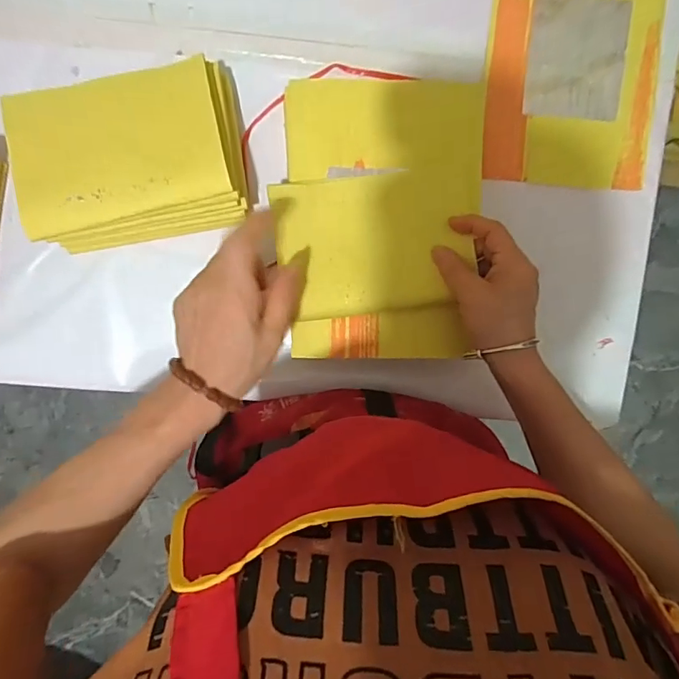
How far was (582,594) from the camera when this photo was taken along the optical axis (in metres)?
0.20

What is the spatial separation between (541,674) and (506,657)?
12 millimetres

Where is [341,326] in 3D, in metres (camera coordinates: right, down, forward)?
(0.002, -0.011, 0.416)

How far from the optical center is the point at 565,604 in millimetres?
194

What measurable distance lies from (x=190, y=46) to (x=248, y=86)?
0.06 metres

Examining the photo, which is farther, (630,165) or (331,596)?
(630,165)

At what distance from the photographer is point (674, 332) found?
1.43 metres

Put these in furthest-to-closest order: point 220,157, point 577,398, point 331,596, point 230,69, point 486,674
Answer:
point 577,398 > point 230,69 > point 220,157 > point 331,596 > point 486,674

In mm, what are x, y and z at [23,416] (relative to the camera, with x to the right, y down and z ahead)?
(-901, 219, 1391)

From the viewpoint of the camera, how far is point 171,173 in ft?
1.19

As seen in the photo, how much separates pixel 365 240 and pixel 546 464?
22.3cm

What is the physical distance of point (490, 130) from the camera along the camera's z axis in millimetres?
439

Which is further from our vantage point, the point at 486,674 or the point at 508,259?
the point at 508,259

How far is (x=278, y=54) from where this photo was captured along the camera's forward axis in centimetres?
44.0

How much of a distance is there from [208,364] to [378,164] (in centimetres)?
21.6

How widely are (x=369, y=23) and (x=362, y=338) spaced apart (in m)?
0.29

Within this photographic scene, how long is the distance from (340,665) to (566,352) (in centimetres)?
38.9

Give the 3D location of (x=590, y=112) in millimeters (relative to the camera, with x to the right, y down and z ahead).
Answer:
(230, -207, 446)

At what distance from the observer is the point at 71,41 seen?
16.88 inches

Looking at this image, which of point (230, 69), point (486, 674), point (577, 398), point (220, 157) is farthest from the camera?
point (577, 398)

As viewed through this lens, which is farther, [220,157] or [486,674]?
[220,157]

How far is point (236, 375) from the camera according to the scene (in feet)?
1.05

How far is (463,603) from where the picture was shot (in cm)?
19.3
